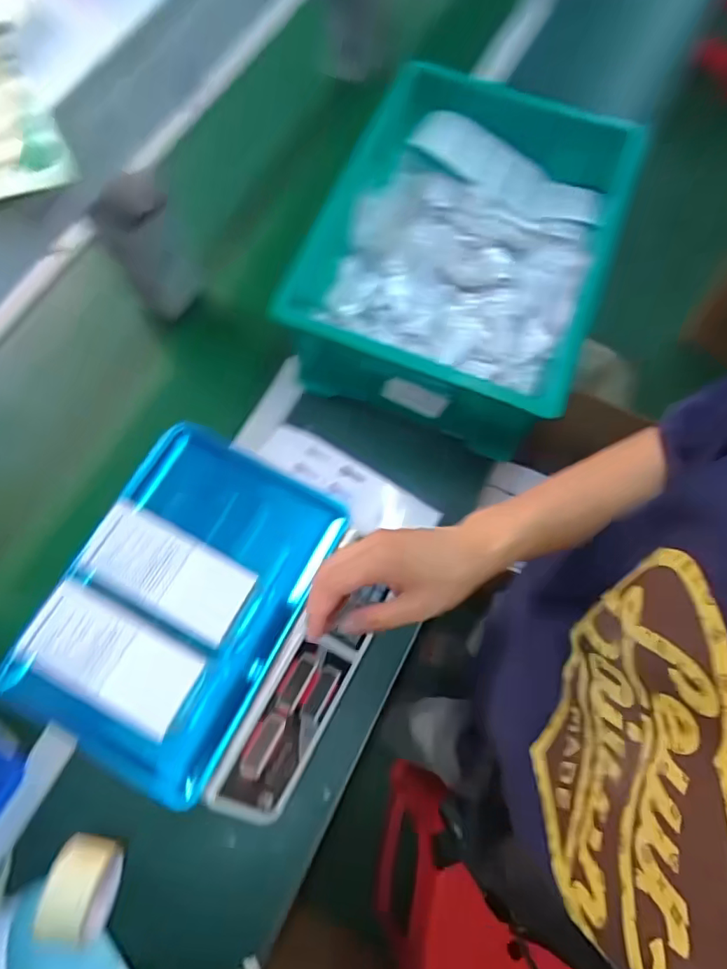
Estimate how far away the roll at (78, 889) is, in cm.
53.0
